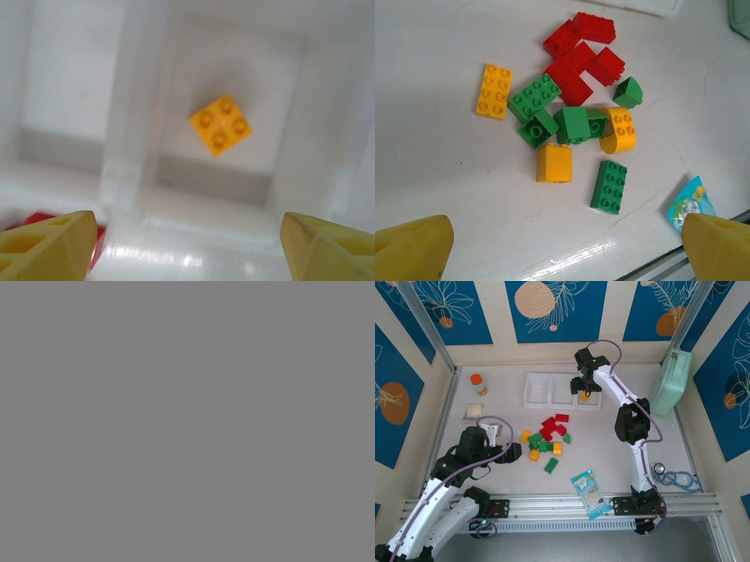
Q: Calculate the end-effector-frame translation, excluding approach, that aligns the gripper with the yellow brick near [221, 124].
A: 2.2 cm to the right and 1.2 cm up
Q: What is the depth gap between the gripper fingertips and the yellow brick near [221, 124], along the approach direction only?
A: 7.6 cm
